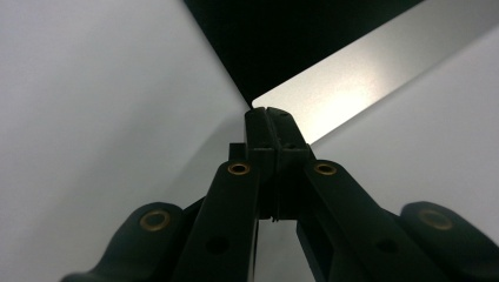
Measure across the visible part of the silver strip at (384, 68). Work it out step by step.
True size: about 3.0 cm
Opposite edges: (365, 35), (396, 89)
Size in pixels = sqrt((396 - 365)^2 + (89 - 35)^2) = 62 px
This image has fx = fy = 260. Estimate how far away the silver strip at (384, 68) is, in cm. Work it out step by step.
Distance from the camera = focal length * true size / size in pixels = 260 * 3.0 / 62 = 12.6 cm
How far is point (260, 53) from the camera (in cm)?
11.5
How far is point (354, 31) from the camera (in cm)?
12.2
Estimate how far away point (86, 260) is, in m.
0.10
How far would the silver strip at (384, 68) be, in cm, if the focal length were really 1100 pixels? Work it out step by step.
Distance from the camera = focal length * true size / size in pixels = 1100 * 3.0 / 62 = 53.2 cm
